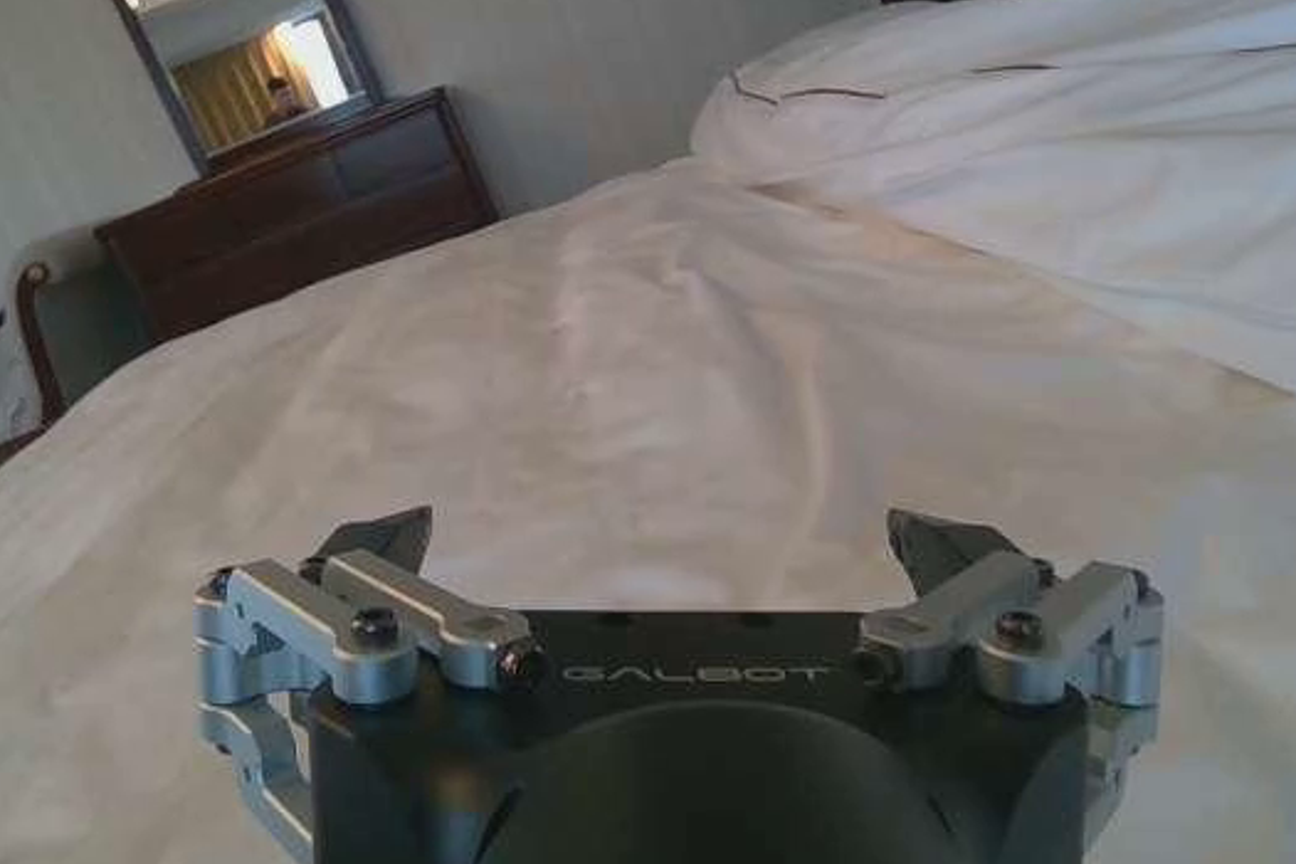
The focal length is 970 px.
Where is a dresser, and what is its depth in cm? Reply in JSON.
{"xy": [366, 186], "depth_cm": 300.9}
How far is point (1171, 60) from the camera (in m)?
0.52
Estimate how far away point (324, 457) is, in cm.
71.0
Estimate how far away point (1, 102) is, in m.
3.26
